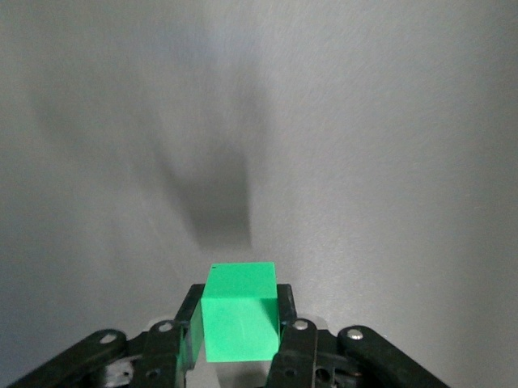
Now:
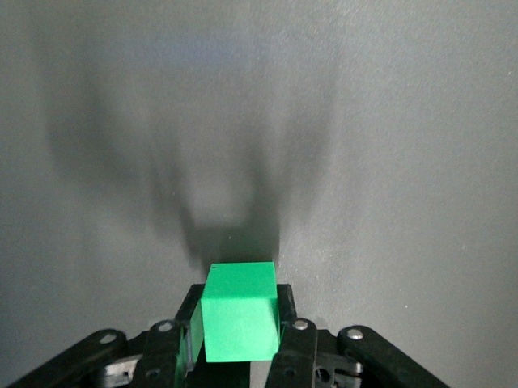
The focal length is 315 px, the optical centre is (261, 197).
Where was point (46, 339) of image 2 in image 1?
out of view
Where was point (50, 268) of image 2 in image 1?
hidden
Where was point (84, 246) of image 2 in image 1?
hidden
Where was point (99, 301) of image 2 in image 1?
hidden
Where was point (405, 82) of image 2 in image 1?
[341, 184]
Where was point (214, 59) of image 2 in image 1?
[203, 198]
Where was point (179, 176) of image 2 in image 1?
[194, 278]
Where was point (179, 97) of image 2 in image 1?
[183, 227]
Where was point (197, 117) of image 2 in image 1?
[198, 237]
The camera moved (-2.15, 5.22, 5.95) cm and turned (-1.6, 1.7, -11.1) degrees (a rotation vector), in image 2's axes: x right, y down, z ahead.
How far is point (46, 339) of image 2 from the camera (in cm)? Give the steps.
Same point in image 1: out of view, so can't triangulate
Estimated depth ≈ 19.4 cm
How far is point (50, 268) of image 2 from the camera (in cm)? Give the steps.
Same point in image 1: hidden, so can't triangulate
Estimated depth ≈ 17.9 cm
